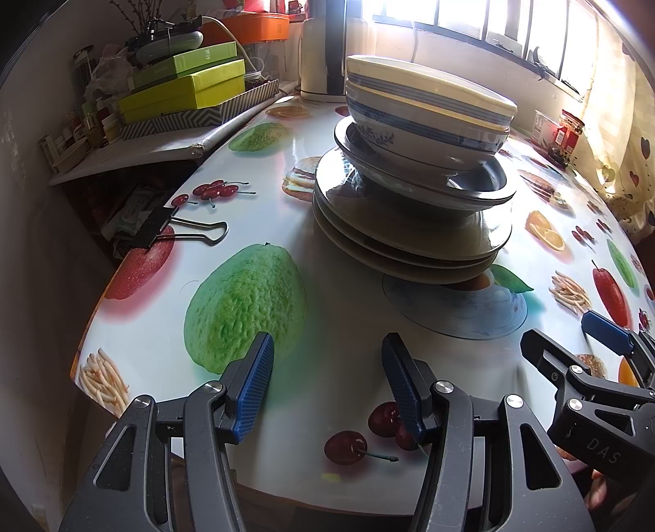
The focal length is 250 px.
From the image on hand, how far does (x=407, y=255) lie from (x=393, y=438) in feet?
0.308

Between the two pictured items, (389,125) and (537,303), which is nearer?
(389,125)

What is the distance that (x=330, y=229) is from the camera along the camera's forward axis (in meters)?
0.151

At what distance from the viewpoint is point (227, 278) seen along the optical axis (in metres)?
0.153

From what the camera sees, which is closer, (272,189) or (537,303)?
(537,303)

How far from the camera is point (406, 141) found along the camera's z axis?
11.1 cm

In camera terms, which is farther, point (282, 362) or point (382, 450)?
point (282, 362)

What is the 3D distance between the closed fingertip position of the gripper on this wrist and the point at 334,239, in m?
0.059

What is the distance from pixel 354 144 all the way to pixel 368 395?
0.460 ft

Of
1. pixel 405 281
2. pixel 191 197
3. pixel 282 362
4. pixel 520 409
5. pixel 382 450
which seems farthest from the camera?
pixel 191 197

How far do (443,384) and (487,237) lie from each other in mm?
101

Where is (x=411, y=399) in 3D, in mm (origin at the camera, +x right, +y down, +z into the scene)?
(30, 43, 76)

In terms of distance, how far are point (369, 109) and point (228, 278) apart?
0.130 meters

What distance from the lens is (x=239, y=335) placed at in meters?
0.130

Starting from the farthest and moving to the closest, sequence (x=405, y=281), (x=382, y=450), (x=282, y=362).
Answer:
(x=405, y=281) > (x=282, y=362) > (x=382, y=450)

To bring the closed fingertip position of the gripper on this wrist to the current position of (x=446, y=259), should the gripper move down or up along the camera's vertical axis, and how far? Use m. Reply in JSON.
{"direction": "up", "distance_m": 0.043}

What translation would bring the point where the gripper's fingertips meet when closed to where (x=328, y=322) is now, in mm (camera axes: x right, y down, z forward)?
(2, -9, 5)

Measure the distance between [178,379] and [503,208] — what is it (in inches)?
9.58

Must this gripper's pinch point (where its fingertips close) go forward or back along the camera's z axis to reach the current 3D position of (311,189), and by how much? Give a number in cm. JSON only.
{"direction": "forward", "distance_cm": 7.7}

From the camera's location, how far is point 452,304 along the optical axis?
141 mm

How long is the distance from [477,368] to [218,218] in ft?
0.689

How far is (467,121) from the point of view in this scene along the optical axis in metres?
0.088

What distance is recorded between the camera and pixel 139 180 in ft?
1.950

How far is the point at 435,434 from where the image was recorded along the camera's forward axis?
0.062m

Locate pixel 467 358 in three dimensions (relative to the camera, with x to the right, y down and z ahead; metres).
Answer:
(0.080, 0.047, 0.120)

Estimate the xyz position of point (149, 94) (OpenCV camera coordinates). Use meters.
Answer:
(-0.335, -0.344, 0.293)

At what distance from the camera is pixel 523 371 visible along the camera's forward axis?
111 millimetres
